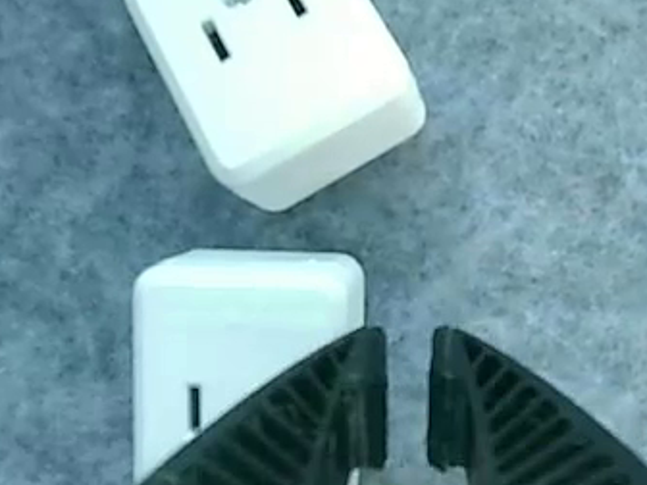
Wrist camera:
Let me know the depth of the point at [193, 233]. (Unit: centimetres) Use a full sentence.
The point at [193, 233] is at a depth of 14.9 cm.

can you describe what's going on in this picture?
two white blocky objects with rounded edges and dark slots, which look like plug adapters, lie on a mottled blue-grey surface. a pair of black ribbed gripper fingers reaches in from the bottom, with one finger partly covering the lower object.

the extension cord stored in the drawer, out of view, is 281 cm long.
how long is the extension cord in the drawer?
the extension cord in the drawer is 281 cm long.

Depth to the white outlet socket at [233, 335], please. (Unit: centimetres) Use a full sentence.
The camera is separated from the white outlet socket at [233, 335] by 12.6 cm.

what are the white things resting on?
a mottled blue-grey surface

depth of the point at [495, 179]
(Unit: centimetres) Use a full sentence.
The z-distance from the camera to the point at [495, 179] is 14.1 cm.

